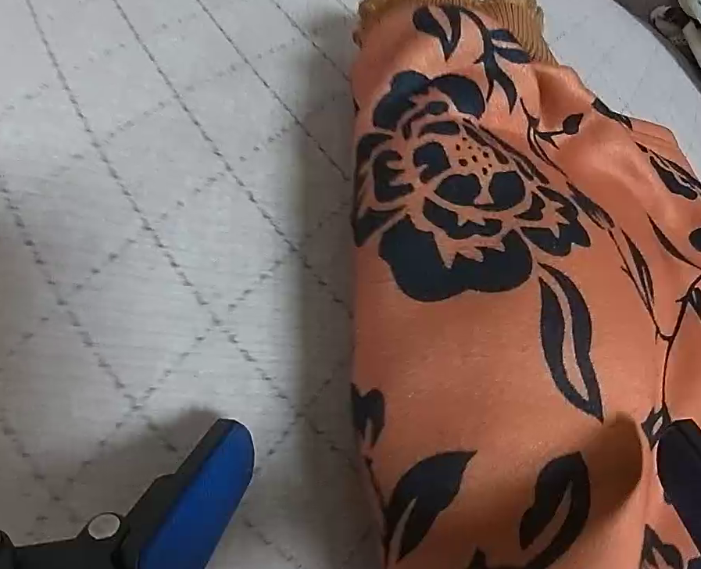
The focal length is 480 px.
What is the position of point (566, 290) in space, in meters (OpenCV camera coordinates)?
(0.056, 0.002, 0.115)

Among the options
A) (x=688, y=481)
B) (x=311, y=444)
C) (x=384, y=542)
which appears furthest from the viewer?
(x=311, y=444)

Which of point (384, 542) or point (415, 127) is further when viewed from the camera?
point (415, 127)

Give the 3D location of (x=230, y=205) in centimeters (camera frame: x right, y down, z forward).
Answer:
(-4.0, -2.5, 15.2)

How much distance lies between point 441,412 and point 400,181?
6.4 centimetres

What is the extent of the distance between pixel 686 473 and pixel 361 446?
0.078m

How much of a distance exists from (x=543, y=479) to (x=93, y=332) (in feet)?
0.408

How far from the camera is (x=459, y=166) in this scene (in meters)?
0.130

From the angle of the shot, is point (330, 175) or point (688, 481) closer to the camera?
point (688, 481)

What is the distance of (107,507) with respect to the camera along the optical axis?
0.106 meters

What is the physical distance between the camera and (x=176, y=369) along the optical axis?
128 mm

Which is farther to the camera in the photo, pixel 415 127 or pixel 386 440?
pixel 415 127

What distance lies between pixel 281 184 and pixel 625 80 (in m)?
0.285

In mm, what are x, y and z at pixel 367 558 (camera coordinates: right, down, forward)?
(2, 81, 125)

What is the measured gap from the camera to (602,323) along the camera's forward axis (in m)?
0.115

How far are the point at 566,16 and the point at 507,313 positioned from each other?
0.309 meters

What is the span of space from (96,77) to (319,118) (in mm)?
90

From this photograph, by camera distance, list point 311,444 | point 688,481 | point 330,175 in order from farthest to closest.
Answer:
point 330,175, point 311,444, point 688,481

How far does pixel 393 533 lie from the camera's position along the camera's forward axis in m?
0.104

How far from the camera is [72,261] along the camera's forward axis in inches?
4.95

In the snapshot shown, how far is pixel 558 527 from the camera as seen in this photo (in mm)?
93

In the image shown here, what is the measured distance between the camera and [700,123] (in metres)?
0.336

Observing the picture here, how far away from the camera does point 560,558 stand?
0.294 feet
